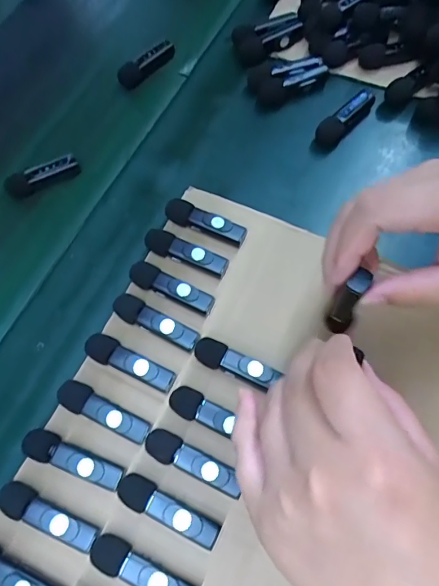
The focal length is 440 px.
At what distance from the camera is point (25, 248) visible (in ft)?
1.265

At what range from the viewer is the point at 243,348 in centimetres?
32.2

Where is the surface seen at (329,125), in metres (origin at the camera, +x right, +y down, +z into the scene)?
(0.092, -0.140, 0.370)

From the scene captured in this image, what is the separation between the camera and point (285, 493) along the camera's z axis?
173mm

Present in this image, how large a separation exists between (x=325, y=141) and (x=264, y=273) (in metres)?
0.134

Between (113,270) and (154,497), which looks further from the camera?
(113,270)

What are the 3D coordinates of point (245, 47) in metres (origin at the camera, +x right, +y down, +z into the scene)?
(0.024, -0.231, 0.416)

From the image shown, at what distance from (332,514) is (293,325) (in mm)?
173

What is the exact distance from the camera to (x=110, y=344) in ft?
0.999

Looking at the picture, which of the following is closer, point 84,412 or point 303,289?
point 84,412

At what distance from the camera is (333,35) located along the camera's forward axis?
40.6 centimetres

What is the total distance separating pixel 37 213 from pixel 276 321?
0.229m

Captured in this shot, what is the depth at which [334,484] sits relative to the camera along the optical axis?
158 millimetres

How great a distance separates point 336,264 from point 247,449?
0.105 metres

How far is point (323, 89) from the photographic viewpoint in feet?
1.325

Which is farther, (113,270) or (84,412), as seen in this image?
(113,270)

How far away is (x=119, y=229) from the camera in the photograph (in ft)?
1.150

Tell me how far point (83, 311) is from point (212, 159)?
16.6 cm

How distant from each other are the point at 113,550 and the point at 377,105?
15.97 inches

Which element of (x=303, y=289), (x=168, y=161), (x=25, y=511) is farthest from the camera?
(x=168, y=161)

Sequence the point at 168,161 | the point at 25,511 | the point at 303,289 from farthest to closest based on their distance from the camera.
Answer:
the point at 168,161 → the point at 303,289 → the point at 25,511

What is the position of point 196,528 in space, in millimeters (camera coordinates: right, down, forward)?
(-13, 137, 256)

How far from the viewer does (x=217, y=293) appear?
1.093ft
